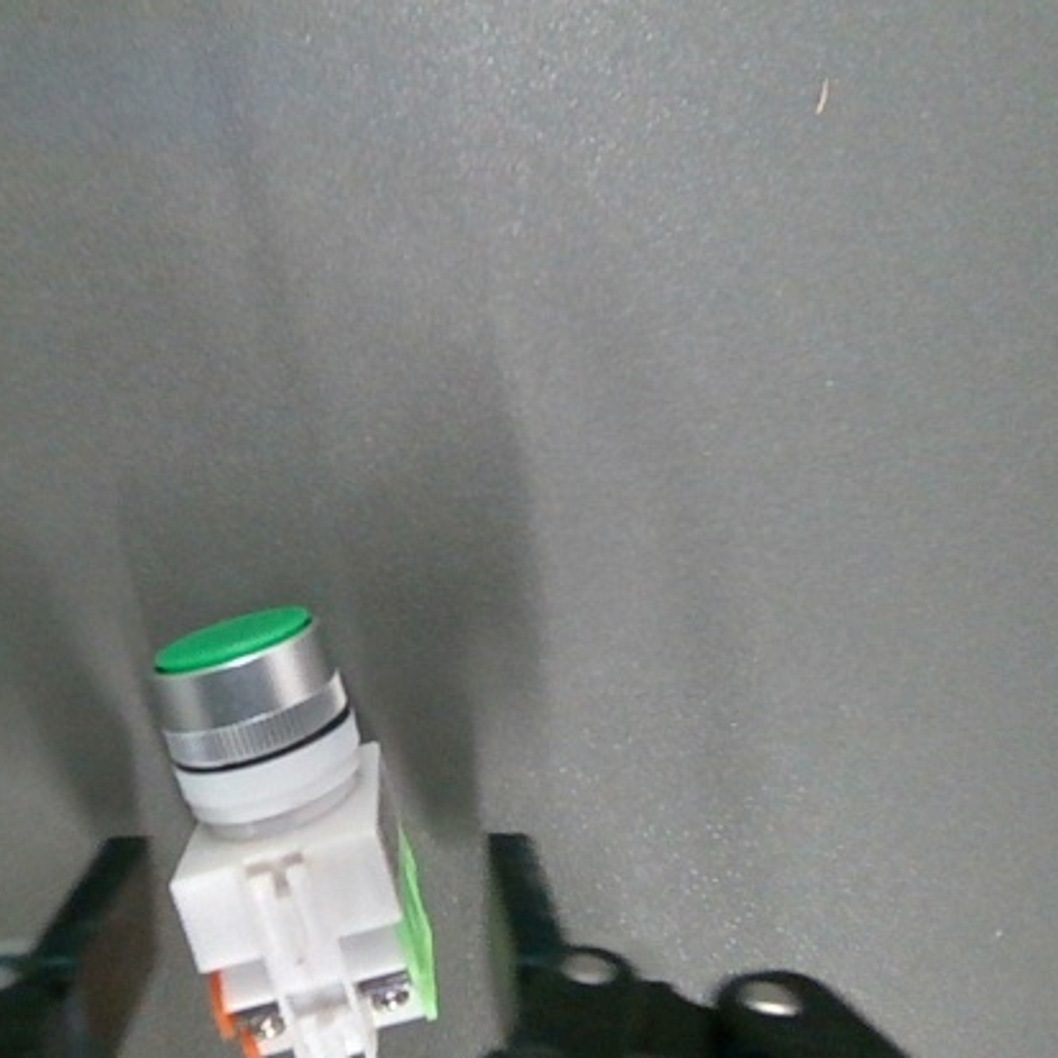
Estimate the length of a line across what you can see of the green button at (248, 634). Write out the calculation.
Real size ≈ 2.4 cm
Opposite edges: (154, 666), (309, 614)
Apparent size = √((309 - 154)² + (666 - 614)²) = 163 px
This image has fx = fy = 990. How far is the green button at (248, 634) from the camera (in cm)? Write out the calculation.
Depth = focal length · real size / apparent size = 990 · 2.4 / 163 = 14.6 cm
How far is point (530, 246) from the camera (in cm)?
15.7
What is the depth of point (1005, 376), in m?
0.16
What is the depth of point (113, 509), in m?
0.17
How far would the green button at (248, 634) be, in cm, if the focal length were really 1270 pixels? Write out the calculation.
Depth = focal length · real size / apparent size = 1270 · 2.4 / 163 = 18.7 cm
